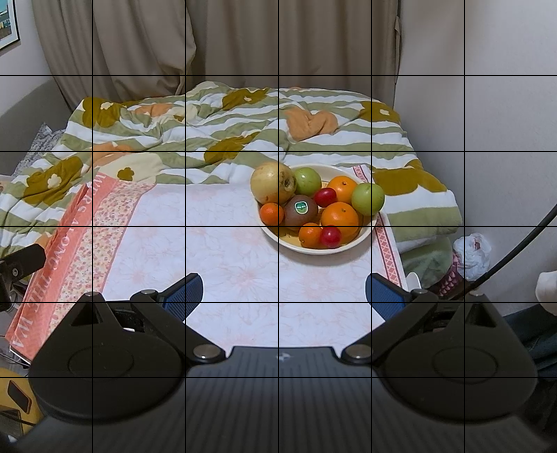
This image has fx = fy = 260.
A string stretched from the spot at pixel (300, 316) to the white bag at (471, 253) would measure 670 mm.
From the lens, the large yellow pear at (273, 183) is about 381 mm away.
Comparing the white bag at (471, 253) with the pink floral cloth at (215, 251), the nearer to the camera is the pink floral cloth.
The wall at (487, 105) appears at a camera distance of 568 mm.
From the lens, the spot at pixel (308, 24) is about 1105 mm away.
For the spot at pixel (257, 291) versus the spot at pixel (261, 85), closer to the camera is the spot at pixel (257, 291).
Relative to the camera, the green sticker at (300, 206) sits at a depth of 390 mm.
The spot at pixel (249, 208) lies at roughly 454 mm from the camera.
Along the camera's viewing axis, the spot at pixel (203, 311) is 328 mm out.
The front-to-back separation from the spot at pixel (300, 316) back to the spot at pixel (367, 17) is 719 mm.
